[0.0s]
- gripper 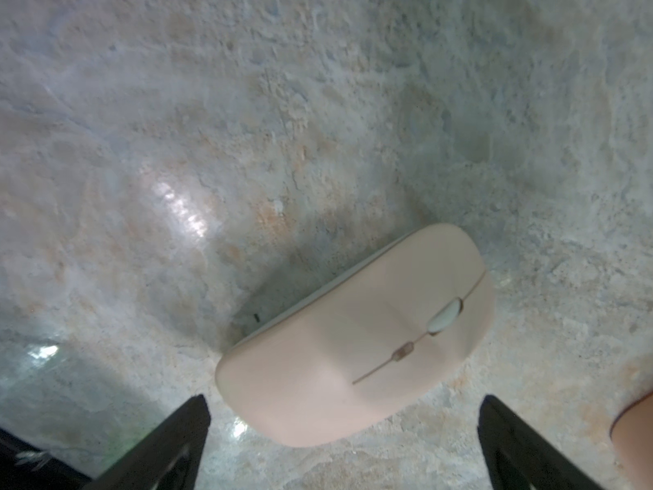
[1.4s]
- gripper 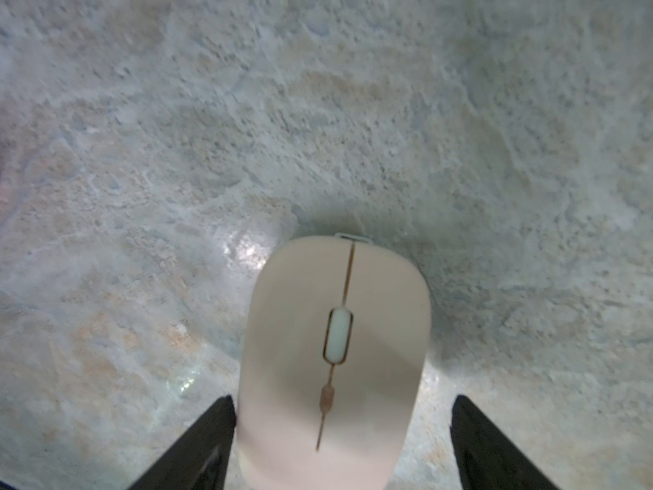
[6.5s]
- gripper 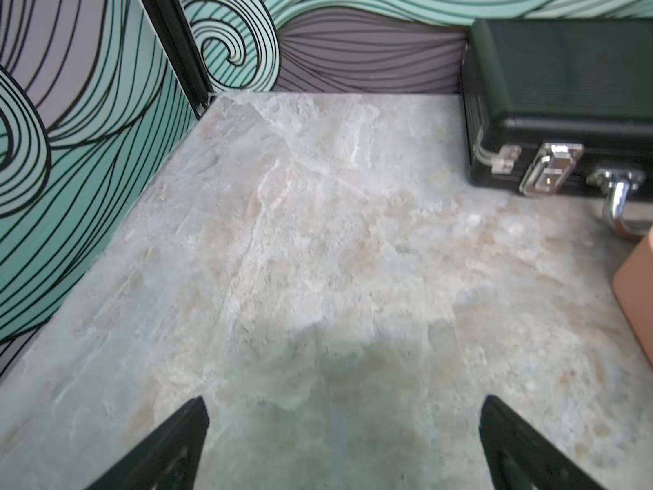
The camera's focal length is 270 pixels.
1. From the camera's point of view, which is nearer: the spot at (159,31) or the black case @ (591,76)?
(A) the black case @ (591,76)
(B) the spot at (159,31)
(A)
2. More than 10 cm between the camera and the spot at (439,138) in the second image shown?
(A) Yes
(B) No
(B)
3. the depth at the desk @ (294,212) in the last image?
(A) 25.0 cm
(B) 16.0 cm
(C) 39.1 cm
(A)
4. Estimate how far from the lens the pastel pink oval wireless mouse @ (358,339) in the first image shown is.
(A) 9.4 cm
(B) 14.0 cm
(A)
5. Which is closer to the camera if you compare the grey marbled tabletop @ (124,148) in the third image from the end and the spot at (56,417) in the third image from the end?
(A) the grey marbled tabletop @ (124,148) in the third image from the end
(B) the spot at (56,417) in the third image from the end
(A)
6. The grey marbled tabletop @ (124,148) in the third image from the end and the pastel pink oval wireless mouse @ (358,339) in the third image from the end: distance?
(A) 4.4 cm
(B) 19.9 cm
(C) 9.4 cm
(C)
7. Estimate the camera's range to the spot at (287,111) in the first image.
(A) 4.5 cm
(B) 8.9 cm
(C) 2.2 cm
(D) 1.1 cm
(B)
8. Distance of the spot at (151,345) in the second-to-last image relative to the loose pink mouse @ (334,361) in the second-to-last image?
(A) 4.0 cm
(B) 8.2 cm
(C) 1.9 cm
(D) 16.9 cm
(B)
